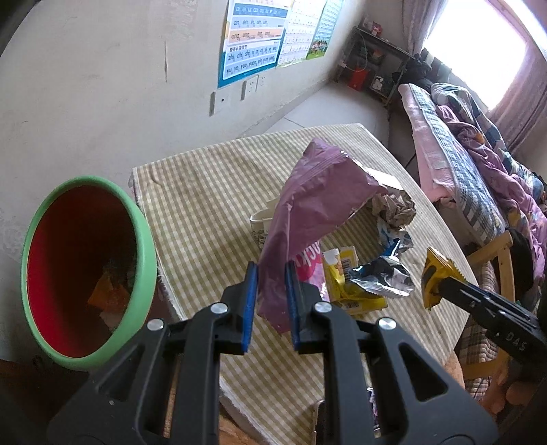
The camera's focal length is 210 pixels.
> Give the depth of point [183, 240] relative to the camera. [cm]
Point [183, 240] sits about 23.4 centimeters away.
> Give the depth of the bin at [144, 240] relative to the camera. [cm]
The bin at [144, 240] sits about 19.2 centimeters away.
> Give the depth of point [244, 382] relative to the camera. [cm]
Point [244, 382] sits about 16.4 centimeters away.
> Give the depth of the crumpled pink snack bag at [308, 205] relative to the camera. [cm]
The crumpled pink snack bag at [308, 205] sits about 12.7 centimeters away.
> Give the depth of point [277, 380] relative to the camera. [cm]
Point [277, 380] sits about 17.2 centimeters away.
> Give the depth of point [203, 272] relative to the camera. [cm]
Point [203, 272] sits about 22.1 centimeters away.
